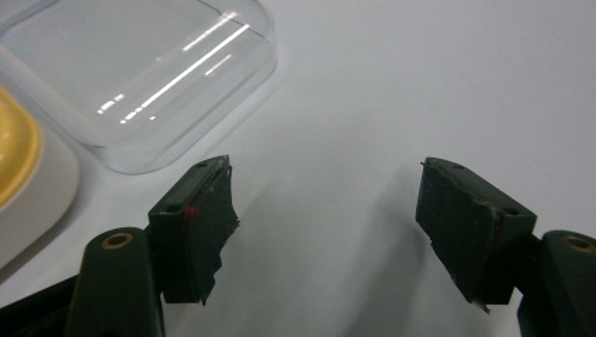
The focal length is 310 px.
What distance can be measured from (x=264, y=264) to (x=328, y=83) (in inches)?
4.18

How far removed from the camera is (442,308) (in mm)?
122

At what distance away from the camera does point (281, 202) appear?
145 millimetres

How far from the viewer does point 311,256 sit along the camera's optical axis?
133 millimetres

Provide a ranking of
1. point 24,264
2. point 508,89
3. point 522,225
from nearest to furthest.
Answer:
point 522,225 < point 24,264 < point 508,89

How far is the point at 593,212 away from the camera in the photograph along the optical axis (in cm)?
13.7

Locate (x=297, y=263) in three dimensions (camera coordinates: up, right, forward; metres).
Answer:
(-0.041, 0.000, 0.132)

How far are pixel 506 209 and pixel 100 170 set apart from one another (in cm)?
16.9

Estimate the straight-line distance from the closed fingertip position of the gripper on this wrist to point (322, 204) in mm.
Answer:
33

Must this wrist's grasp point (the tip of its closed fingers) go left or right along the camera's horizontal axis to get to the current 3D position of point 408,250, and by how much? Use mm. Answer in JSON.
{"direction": "right", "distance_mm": 38}

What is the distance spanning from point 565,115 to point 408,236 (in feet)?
0.377

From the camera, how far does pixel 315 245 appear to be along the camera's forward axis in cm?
13.5

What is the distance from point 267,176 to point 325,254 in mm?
47

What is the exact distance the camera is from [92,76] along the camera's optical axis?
15.3 centimetres

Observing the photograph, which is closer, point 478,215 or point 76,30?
point 478,215

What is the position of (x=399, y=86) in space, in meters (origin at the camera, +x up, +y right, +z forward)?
(0.047, 0.059, 0.174)

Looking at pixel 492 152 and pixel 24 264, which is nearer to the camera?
pixel 24 264

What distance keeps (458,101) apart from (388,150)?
0.053 m

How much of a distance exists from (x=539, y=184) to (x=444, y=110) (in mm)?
57

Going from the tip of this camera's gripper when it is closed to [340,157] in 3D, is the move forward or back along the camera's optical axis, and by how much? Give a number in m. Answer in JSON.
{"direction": "forward", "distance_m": 0.042}

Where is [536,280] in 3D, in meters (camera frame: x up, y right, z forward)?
(-0.024, 0.052, 0.066)

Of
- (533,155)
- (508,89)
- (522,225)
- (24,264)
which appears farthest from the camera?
(508,89)

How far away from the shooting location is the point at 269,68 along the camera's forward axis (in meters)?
0.177

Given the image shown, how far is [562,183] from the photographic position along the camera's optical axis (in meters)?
0.144

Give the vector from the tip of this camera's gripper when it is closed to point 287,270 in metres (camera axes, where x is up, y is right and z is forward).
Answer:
(-0.037, -0.015, 0.018)

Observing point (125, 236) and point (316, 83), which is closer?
point (125, 236)

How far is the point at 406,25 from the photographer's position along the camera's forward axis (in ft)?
0.648
